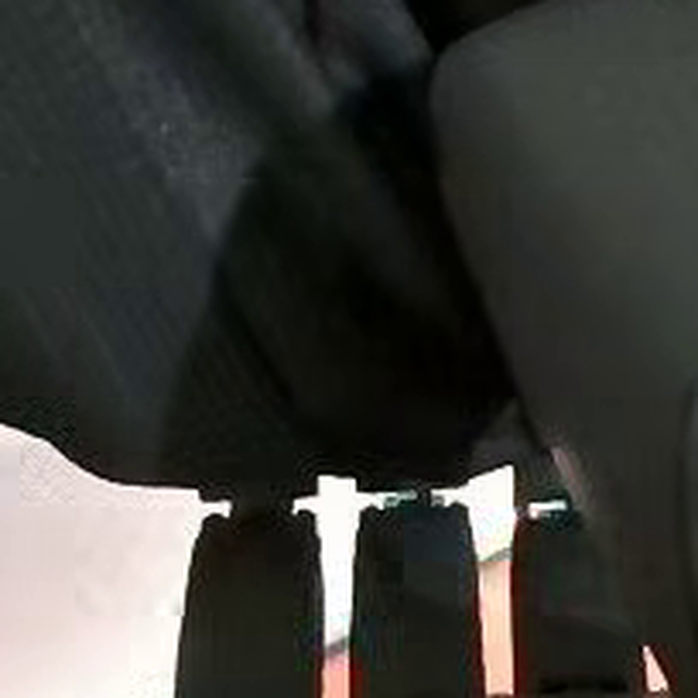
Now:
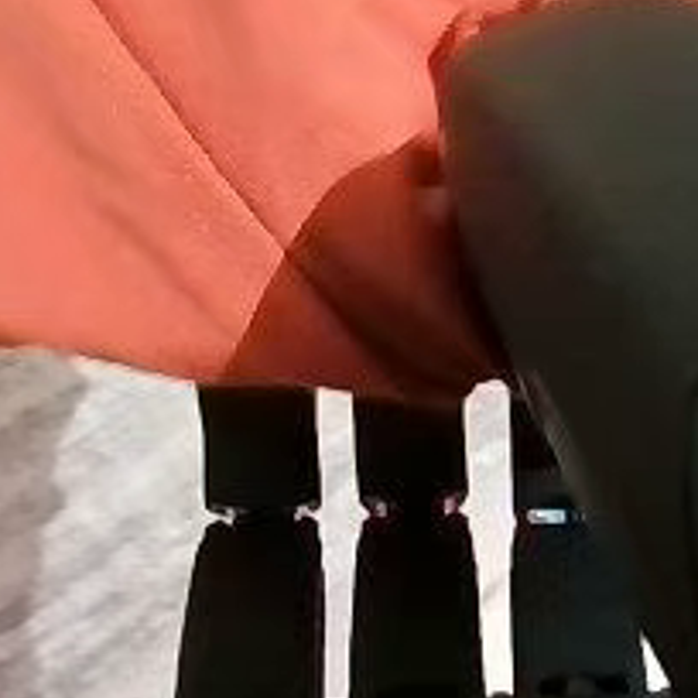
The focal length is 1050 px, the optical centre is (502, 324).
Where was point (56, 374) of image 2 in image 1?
out of view
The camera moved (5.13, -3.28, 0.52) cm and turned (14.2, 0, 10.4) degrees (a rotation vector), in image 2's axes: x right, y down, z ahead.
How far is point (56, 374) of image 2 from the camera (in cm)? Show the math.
Match in image 1: out of view, so can't triangulate
Depth by eye ≈ 90.8 cm
